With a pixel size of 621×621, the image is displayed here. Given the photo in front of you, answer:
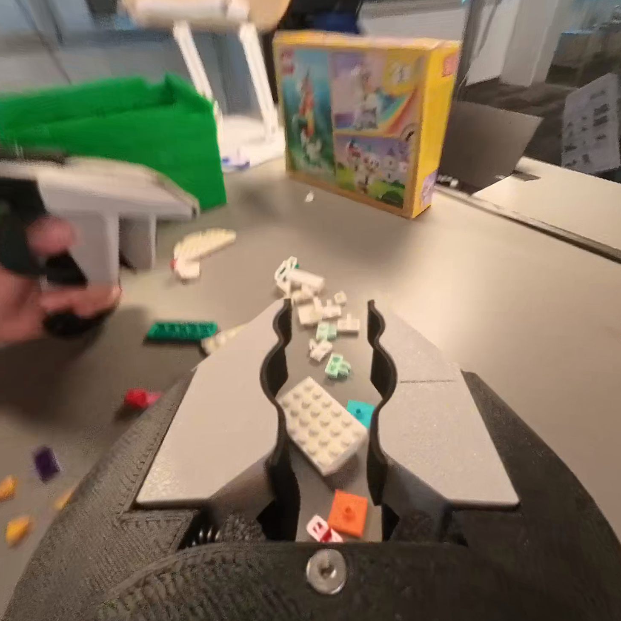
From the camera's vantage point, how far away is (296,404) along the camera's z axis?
0.635 feet

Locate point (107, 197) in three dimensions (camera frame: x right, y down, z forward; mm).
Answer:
(-92, -51, 167)

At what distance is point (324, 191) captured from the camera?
430 mm

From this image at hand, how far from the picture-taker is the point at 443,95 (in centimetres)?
31.3

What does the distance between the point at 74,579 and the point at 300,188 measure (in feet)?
1.432

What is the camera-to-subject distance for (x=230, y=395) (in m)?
0.087

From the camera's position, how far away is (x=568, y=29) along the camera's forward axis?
4.154m

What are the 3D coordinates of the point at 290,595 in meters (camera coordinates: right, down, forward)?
(-0.003, 0.040, 0.045)

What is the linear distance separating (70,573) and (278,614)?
0.034 m

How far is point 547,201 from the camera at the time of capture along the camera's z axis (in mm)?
376

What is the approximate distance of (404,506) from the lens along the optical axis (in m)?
0.068

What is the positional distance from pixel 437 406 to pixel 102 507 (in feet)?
0.236

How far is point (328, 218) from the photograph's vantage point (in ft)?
1.246

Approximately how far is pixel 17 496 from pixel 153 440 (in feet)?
0.550

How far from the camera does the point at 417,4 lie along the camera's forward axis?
3.191 metres

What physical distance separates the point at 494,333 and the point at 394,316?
0.159 metres

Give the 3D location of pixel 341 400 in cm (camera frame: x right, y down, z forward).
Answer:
(2.0, 5.6, 20.6)

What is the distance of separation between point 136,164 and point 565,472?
39.7cm
